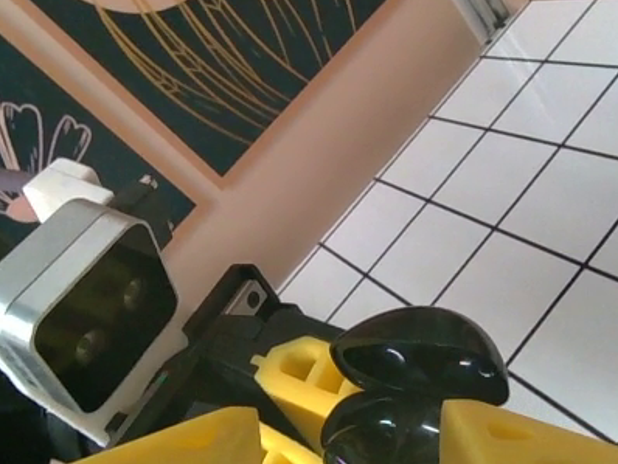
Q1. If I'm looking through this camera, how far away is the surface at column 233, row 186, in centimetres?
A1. ~72.8 centimetres

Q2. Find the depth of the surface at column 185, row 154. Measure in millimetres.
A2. ~695 millimetres

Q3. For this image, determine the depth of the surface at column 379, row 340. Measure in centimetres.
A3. ~13.7 centimetres

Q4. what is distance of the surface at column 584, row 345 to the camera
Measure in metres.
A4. ~0.419 metres

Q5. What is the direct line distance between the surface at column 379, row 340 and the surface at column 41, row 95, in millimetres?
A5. ~578 millimetres

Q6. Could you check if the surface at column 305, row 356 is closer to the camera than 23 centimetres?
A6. yes

